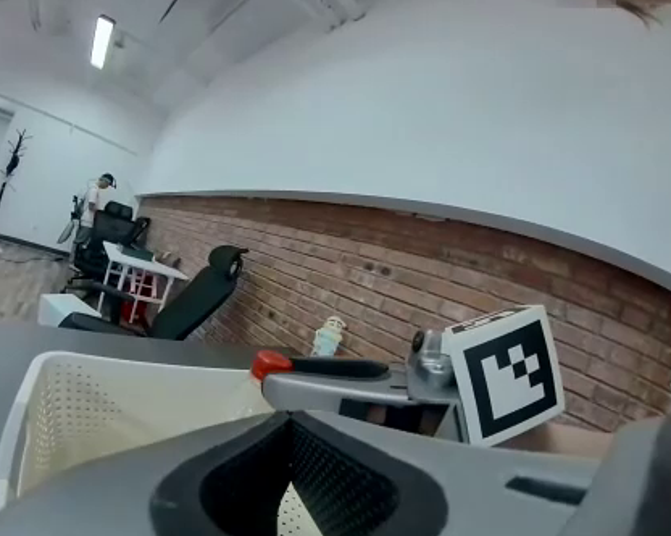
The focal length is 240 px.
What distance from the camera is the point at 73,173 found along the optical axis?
8.064 ft

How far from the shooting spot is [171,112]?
338.6 centimetres

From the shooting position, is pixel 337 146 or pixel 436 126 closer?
pixel 436 126

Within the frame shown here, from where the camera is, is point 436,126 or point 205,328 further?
point 205,328

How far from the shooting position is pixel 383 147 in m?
0.923

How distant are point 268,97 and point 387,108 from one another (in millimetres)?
1023

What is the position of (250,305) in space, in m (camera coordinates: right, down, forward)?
(-0.450, 0.202, 1.239)

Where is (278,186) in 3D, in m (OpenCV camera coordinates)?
(-0.274, -0.412, 1.176)

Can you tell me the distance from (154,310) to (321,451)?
2.535 metres

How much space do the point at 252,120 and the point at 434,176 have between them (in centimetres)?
138.6

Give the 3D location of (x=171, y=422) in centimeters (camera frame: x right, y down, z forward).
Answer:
(-21.1, 20.6, 23.8)

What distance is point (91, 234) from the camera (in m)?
1.873

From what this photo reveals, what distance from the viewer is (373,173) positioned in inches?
35.92

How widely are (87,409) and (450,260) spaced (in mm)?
960

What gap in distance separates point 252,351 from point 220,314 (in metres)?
0.702

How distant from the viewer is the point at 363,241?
3.329 ft

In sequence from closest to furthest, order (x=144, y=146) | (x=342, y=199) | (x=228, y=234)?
(x=342, y=199) < (x=228, y=234) < (x=144, y=146)

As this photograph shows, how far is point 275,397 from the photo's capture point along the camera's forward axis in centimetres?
15.3

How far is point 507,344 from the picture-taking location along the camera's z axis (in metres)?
0.125

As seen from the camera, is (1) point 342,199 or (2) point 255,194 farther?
(2) point 255,194

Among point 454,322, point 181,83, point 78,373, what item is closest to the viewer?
point 78,373

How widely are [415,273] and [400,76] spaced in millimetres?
882

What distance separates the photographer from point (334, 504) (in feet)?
0.203
